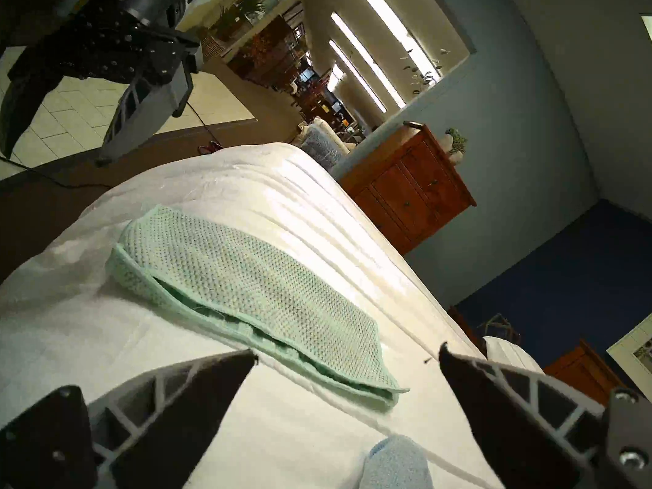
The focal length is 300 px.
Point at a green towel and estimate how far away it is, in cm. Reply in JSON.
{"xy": [203, 270], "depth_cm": 21.6}
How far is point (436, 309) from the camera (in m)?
1.011
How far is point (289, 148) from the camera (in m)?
0.831
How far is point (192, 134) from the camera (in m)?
2.222
